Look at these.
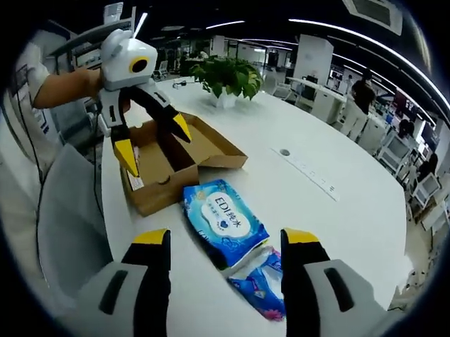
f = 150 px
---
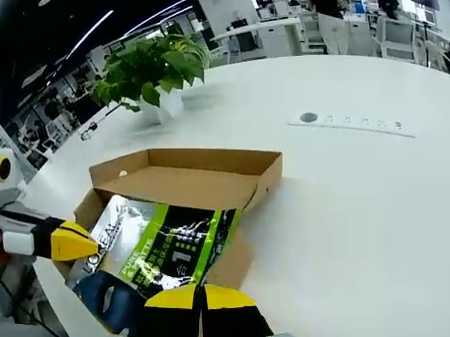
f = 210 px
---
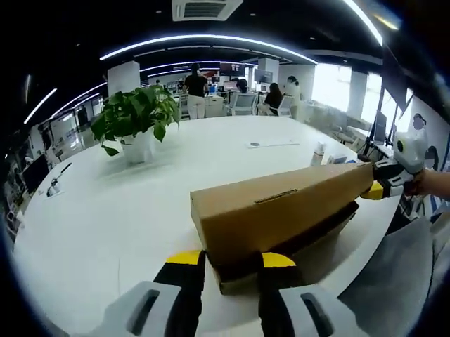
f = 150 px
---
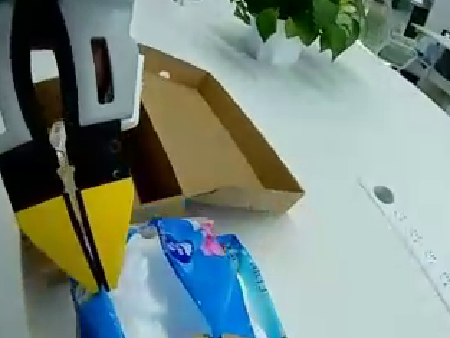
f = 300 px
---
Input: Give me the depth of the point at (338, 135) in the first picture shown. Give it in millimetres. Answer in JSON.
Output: {"value_mm": 681}
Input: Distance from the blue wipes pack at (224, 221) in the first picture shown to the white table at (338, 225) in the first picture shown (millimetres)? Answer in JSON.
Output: {"value_mm": 309}
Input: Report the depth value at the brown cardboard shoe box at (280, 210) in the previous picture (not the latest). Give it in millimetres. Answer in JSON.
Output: {"value_mm": 105}
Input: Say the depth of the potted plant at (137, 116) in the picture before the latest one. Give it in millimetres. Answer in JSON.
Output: {"value_mm": 330}
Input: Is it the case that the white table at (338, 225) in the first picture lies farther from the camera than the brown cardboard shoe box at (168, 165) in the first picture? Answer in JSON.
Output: {"value": false}
